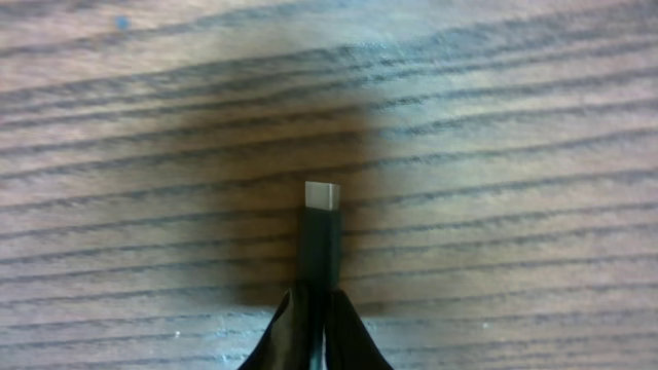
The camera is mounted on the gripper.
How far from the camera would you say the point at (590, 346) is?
10.3 cm.
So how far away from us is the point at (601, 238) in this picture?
9.8 cm.
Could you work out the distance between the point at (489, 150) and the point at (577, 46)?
3.5 cm.
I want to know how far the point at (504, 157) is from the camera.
9.3 cm.
